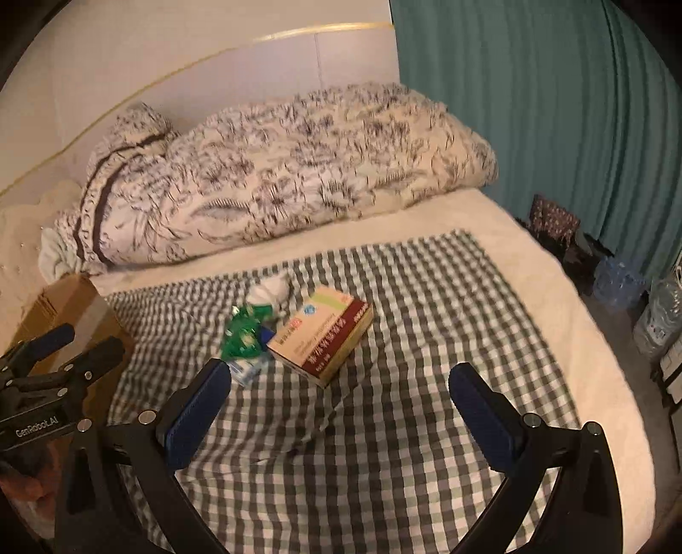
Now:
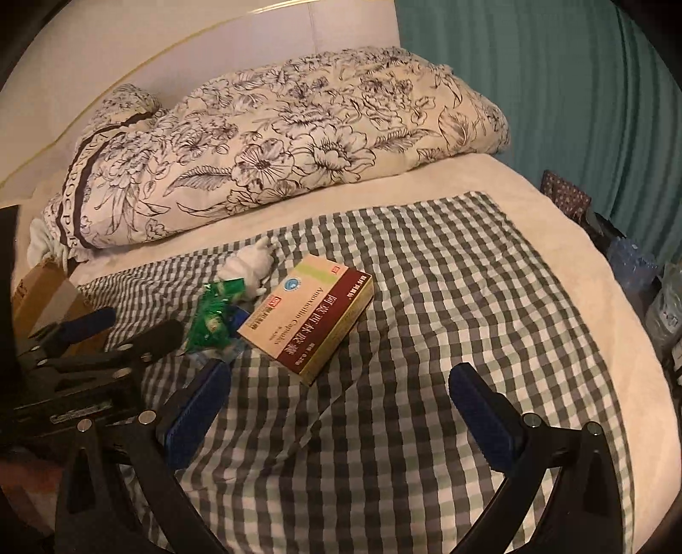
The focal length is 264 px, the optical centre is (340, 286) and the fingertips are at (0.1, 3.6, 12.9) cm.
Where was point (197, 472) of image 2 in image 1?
[236, 456]
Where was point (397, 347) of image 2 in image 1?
[391, 358]
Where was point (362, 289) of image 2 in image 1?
[364, 314]
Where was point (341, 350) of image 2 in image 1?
[349, 361]
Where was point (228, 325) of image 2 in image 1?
[259, 341]
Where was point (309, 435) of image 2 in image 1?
[326, 423]
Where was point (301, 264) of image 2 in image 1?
[315, 293]
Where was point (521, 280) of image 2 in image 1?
[492, 306]
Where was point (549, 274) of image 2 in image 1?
[516, 301]
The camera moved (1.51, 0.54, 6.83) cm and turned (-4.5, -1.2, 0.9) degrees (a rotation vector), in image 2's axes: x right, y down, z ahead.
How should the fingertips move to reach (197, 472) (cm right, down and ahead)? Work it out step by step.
Match in image 1: (236, 456)
Lens distortion: too large to triangulate
Estimated depth ≈ 14.5 cm
Right of the camera ≈ -11.2 cm
Down from the camera ≈ 14.6 cm
Offset = (right, down, depth) - fingertips = (-11.2, 14.6, 14.5) - (0.1, 3.6, 12.9) = (-11.3, 11.0, 1.6) cm
Between the fingers? no
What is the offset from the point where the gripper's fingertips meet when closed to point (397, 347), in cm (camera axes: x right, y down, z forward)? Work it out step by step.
Match in image 1: (391, 358)
Lens distortion: too large to triangulate
Estimated depth ≈ 20.0 cm
Right of the camera ≈ 4.4 cm
Down from the camera ≈ 4.8 cm
Offset = (right, down, depth) - fingertips = (4.4, 4.8, 20.0) - (0.1, 3.6, 12.9) = (4.3, 1.2, 7.1) cm
Between the fingers? no
